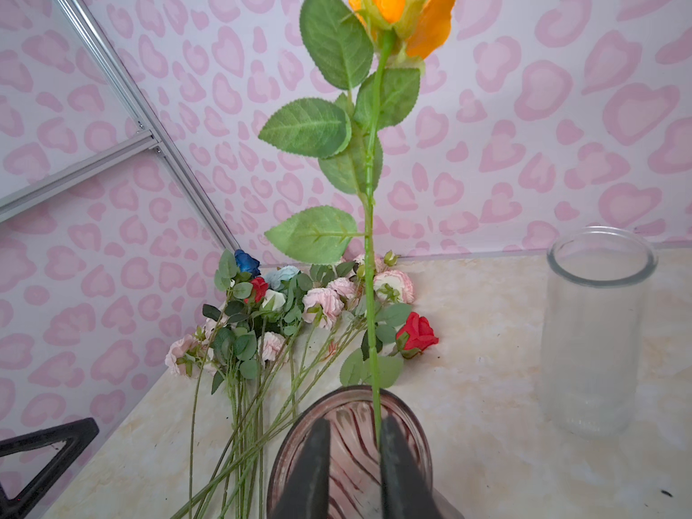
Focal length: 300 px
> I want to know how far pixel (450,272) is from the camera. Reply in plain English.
The estimated depth of pixel (450,272) from the camera is 0.567 meters.
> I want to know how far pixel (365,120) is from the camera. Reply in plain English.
The estimated depth of pixel (365,120) from the camera is 0.173 meters.
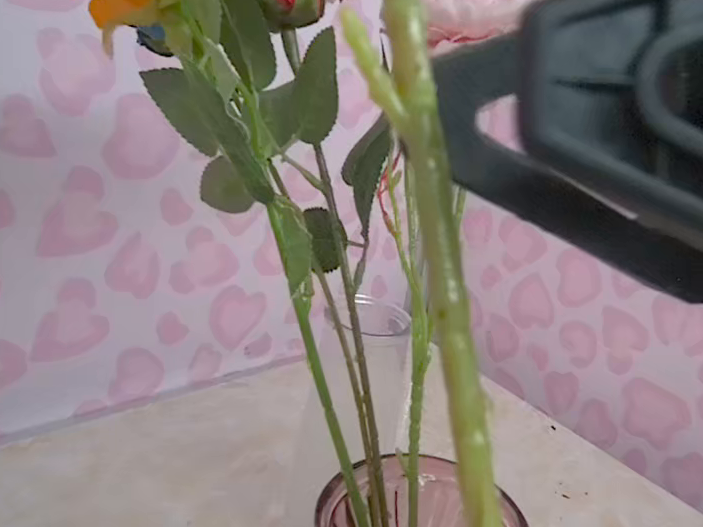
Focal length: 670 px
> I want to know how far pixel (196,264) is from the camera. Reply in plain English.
The estimated depth of pixel (196,264) from the camera is 0.761 meters.
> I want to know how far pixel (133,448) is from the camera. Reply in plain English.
The estimated depth of pixel (133,448) from the camera is 0.661 meters.
